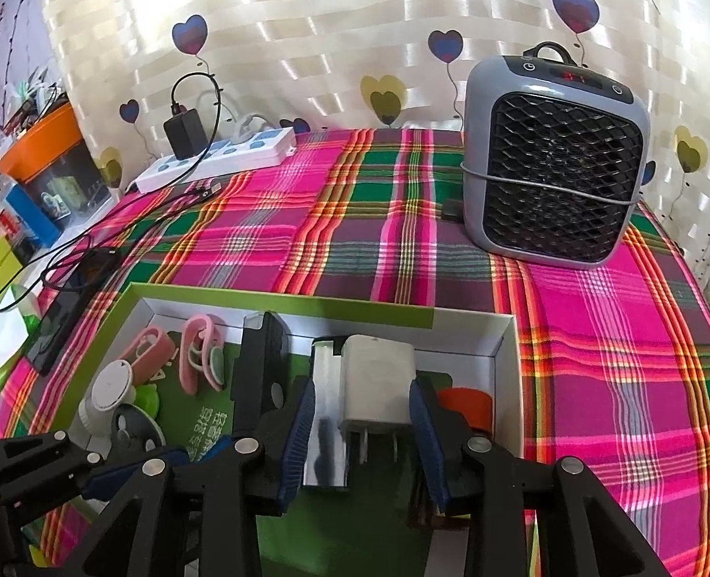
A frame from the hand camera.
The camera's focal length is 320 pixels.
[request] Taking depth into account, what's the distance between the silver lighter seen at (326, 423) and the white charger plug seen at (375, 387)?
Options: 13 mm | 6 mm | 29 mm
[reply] 29 mm
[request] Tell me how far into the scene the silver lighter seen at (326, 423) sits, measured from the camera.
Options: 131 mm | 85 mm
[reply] 131 mm
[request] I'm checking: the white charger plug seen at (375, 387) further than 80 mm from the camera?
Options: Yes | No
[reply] Yes
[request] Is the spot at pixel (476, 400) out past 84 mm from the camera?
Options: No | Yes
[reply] Yes
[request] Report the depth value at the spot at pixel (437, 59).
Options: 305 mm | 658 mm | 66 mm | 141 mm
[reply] 305 mm
